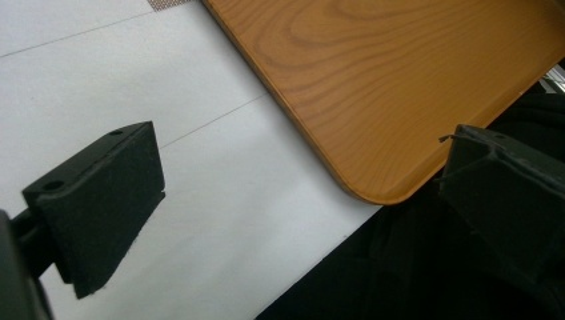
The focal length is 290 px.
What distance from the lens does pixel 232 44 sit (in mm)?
207

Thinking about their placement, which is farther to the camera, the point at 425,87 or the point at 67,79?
the point at 425,87

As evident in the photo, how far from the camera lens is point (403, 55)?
24.1 cm

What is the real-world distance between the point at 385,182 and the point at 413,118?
2.43 inches

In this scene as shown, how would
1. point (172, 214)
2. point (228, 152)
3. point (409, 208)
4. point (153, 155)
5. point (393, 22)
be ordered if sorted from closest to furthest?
point (153, 155)
point (172, 214)
point (228, 152)
point (409, 208)
point (393, 22)

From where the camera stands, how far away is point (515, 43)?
287mm

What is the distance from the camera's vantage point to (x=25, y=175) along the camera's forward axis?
0.476 feet

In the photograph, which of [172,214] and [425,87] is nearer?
[172,214]

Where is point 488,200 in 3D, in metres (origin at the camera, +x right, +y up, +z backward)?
(0.052, -0.010, -0.072)

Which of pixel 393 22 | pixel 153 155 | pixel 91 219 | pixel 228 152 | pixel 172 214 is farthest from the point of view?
pixel 393 22

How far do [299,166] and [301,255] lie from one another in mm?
55

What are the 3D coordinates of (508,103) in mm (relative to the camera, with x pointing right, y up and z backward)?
(188, 47, -239)

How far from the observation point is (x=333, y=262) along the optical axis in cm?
18.4

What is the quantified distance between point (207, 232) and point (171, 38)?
5.24 inches

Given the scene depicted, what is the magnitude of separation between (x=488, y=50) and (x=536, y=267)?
0.931ft

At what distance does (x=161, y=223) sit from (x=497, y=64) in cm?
31.5

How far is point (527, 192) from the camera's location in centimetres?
6.2

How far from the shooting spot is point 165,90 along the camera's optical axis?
0.595 ft

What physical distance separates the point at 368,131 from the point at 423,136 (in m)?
0.046

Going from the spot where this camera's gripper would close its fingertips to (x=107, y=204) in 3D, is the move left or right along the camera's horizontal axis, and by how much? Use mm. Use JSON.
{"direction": "left", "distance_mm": 46}

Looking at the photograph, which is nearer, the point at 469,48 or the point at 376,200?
the point at 376,200

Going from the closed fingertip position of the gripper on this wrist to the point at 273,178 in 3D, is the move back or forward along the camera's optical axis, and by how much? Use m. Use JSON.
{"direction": "forward", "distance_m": 0.071}

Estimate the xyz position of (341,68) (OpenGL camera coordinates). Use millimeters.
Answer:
(45, 69, -219)

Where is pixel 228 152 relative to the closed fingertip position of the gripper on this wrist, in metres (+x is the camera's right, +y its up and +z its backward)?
(-0.038, 0.000, -0.070)

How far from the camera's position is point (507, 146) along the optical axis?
0.072m

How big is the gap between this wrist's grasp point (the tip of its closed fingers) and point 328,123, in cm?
9.7

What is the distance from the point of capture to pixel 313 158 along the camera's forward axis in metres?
0.192
